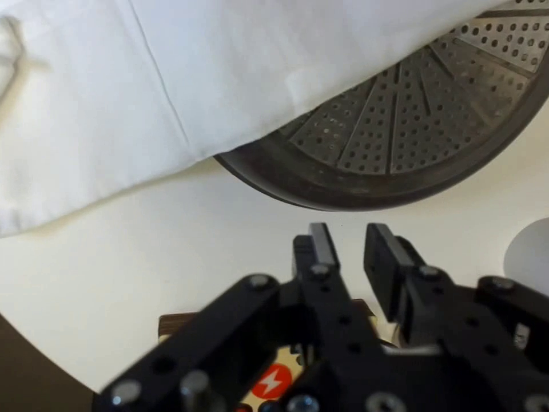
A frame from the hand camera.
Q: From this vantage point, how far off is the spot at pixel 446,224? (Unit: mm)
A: It's 399 millimetres away.
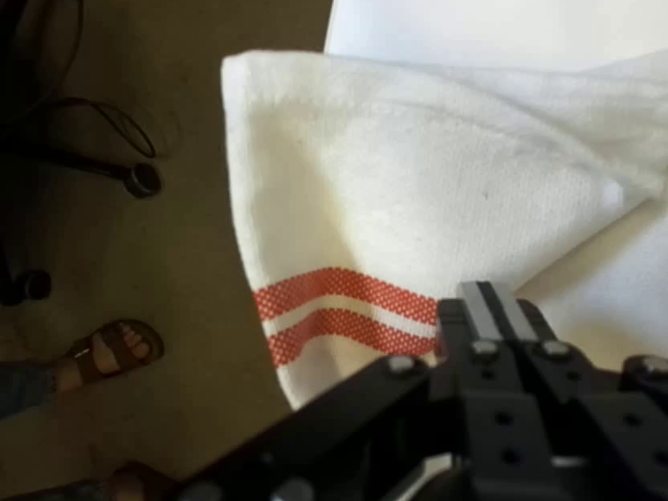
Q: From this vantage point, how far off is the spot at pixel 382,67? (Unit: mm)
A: It's 181 millimetres away.
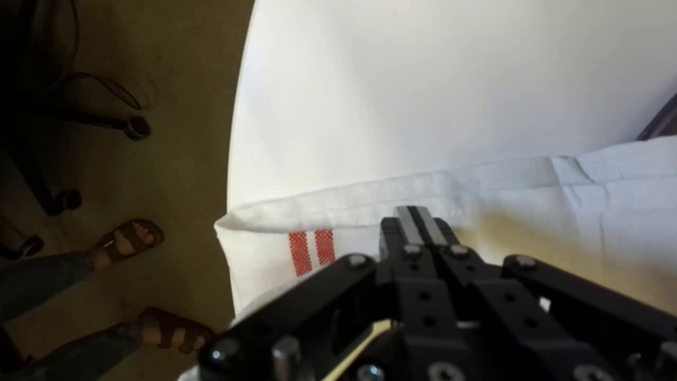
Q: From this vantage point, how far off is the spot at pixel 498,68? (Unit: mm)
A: It's 180 millimetres away.
